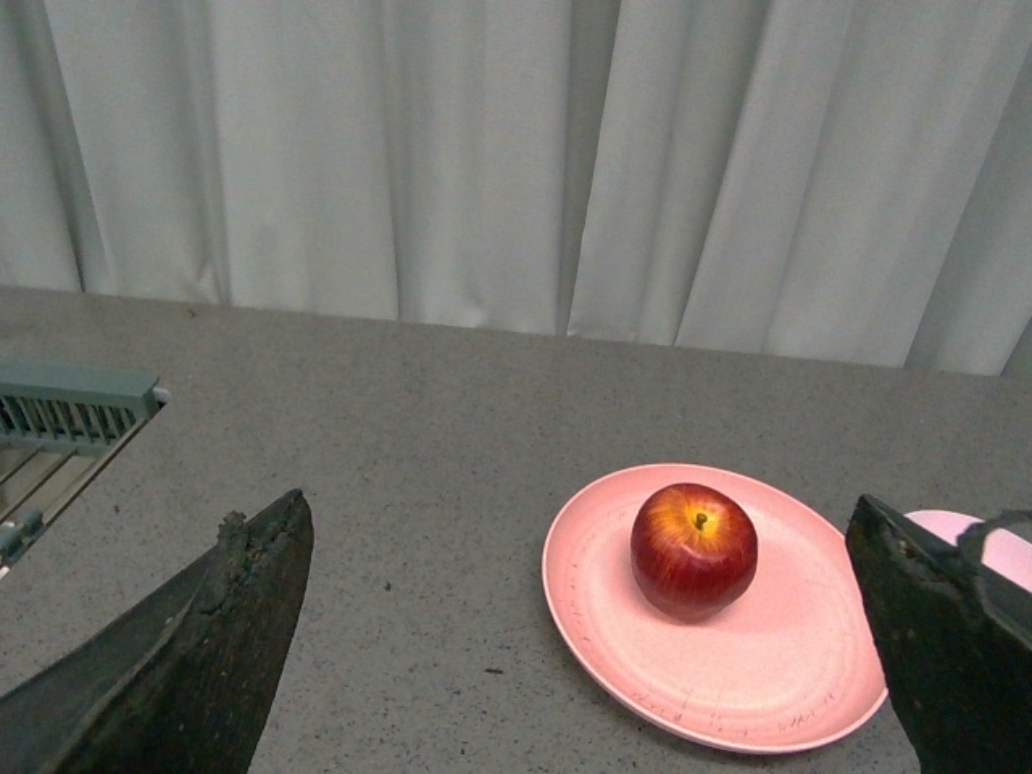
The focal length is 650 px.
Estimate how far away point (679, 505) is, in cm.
40.9
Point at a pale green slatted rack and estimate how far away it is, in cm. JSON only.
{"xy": [70, 418], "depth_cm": 64.3}
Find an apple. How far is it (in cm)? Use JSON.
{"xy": [694, 536], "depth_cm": 39.4}
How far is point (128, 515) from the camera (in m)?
0.485
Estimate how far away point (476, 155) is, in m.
0.654
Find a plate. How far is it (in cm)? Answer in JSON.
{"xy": [779, 676], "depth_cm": 39.1}
